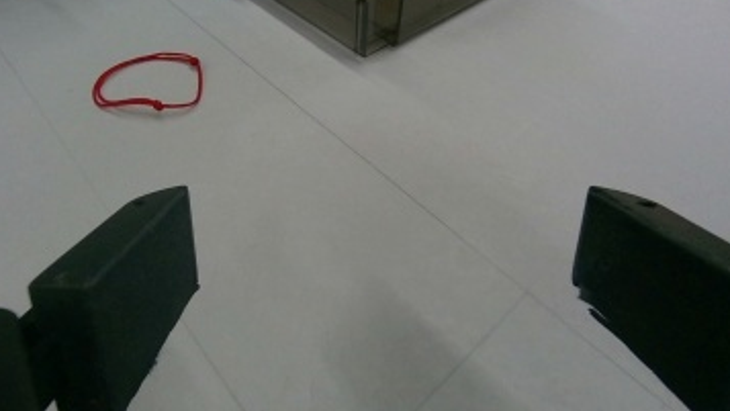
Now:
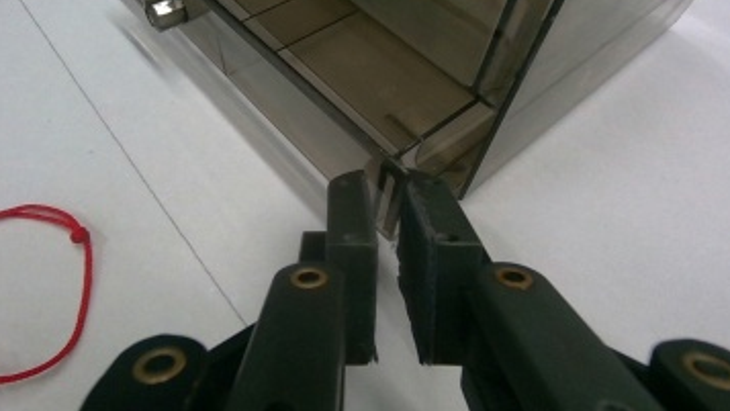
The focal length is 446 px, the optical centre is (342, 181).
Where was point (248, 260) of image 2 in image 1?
[283, 72]
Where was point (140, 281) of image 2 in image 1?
[227, 80]
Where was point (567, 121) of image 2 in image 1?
[463, 16]
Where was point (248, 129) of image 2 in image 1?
[278, 23]
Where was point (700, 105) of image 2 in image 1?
[543, 8]
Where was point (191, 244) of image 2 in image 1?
[252, 67]
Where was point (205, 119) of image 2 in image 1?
[253, 19]
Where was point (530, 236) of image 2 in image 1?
[436, 61]
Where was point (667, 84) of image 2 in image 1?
out of view
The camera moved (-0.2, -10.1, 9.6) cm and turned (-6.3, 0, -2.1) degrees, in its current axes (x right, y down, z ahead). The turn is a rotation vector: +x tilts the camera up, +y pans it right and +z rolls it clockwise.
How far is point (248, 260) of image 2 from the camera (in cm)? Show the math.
In image 1: (283, 72)
Lens distortion: small
Without the rotation = (283, 72) rotated by (6.3, 0, 2.1) degrees = (286, 16)
Disparity in y = 16 - 260 = -244 px
Pixels from centre = 16 - 181 = -165 px
Depth = (focal length × move down - pixels from centre × move ahead) / disparity = (446 × (-10.1) - (-165) × 9.6) / (-244) = (-4504.6 - (-1584)) / (-244) = -2920.6 / (-244) = 12.0 cm
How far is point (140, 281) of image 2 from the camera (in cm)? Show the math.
In image 1: (227, 80)
Lens distortion: small
Without the rotation = (227, 80) rotated by (6.3, 0, 2.1) degrees = (228, 23)
Disparity in y = 23 - 281 = -258 px
Pixels from centre = 23 - 181 = -158 px
Depth = (focal length × move down - pixels from centre × move ahead) / disparity = (446 × (-10.1) - (-158) × 9.6) / (-258) = (-4504.6 - (-1516.8)) / (-258) = -2987.8 / (-258) = 11.6 cm
